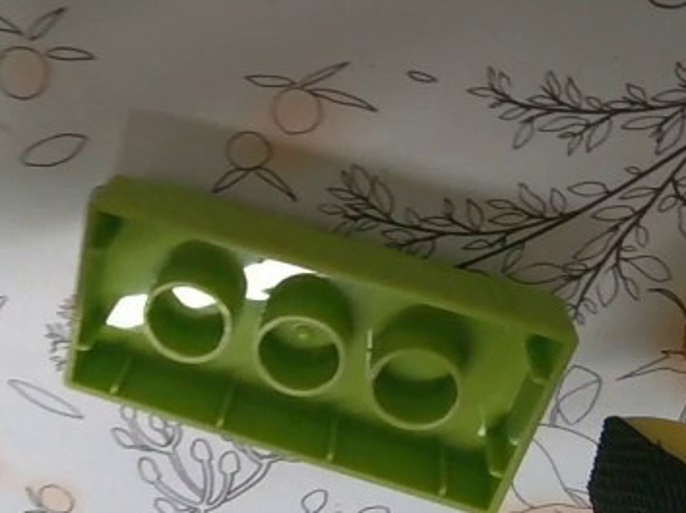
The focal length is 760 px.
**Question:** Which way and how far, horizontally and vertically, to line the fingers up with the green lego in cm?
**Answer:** right: 2, up: 0

